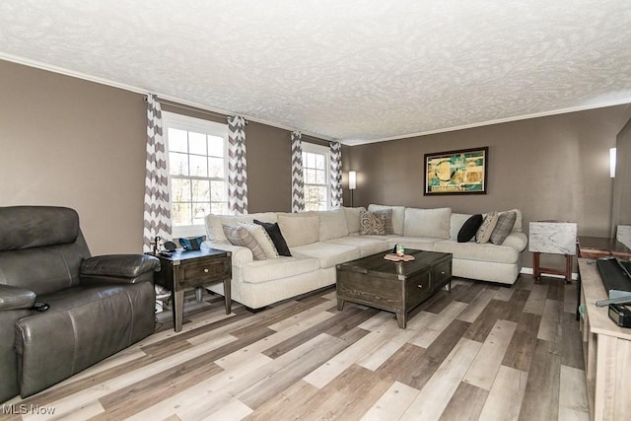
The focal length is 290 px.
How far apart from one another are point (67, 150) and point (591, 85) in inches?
204

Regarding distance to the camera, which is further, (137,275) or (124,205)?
(124,205)

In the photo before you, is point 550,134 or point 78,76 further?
point 550,134

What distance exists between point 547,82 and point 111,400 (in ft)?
14.4

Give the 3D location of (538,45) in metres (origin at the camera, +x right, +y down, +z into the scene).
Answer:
(1.68, -1.24, 2.21)

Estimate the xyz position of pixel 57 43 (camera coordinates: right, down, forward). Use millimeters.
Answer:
(-1911, -1235, 2176)

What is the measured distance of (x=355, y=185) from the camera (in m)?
6.02

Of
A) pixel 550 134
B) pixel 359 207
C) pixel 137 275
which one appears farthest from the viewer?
pixel 359 207

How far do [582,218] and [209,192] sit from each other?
4917mm

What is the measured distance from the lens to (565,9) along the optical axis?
1.78m

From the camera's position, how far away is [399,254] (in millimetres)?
3139

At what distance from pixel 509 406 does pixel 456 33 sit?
2326 millimetres

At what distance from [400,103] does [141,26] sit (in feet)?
8.90

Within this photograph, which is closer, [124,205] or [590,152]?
[124,205]

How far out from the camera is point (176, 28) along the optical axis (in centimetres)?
197

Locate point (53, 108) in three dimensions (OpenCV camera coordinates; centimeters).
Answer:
(-232, -90, 260)

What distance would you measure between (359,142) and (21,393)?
5.56 meters

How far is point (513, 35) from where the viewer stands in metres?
2.07

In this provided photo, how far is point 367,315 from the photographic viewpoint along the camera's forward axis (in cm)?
283

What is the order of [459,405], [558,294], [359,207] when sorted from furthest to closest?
[359,207] > [558,294] > [459,405]

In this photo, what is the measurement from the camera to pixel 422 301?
2.76 metres

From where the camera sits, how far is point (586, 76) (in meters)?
2.80

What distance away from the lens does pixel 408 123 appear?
454cm
